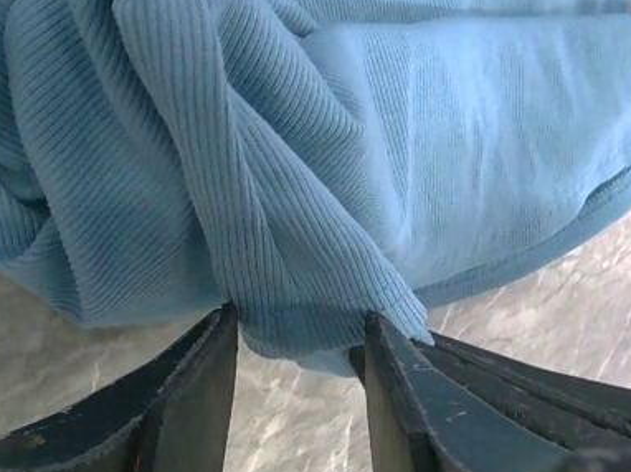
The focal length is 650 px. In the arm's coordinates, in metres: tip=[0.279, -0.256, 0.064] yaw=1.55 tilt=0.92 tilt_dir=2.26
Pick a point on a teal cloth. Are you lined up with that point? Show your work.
Teal cloth: at (314, 88)
Where the gripper would land if it went straight down: (299, 325)
Gap right in the picture ~ 0.011 m
Gap up in the picture ~ 0.051 m
Picture right, in the arm's axes = (cos(yaw), sin(yaw)) = (cos(1.55), sin(1.55)) = (0.021, 1.000)
Picture up, in the arm's axes = (-sin(yaw), cos(yaw)) = (-1.000, 0.021)
Move = gap right * picture right + gap up * picture up = 0.011 * (0.021, 1.000) + 0.051 * (-1.000, 0.021) = (-0.051, 0.012) m
New position = tip + move = (0.279, -0.256) + (-0.051, 0.012) = (0.228, -0.244) m
Distance to move = sqrt((-0.051)**2 + 0.012**2) = 0.052 m
Lined up (within 0.02 m)? 0.052 >= 0.02, so no
